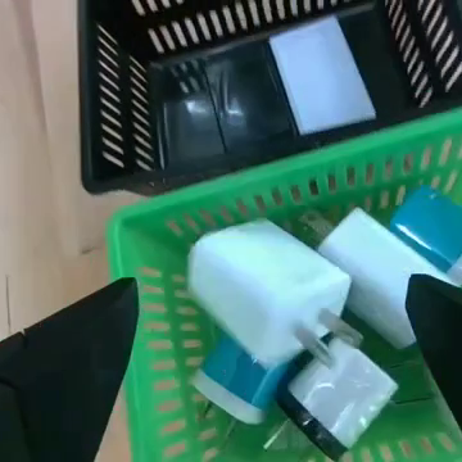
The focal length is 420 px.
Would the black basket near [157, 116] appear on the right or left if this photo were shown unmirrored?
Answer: Left.
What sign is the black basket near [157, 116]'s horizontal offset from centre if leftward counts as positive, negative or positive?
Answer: Positive.
